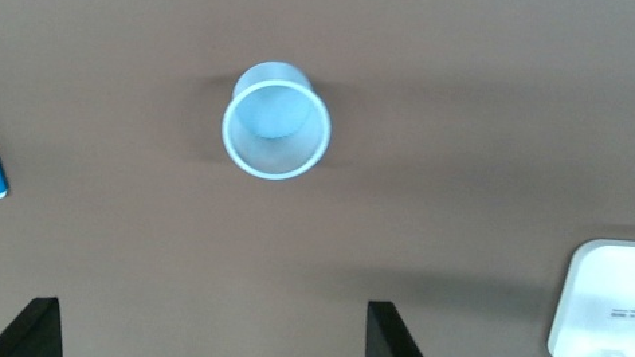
the cup @ (x=275, y=125) L-R distance from jaws - Right by 1.4 in
forward distance from the gripper tips along the gripper's pointing direction to the cup @ (x=275, y=125) - 15.0 in
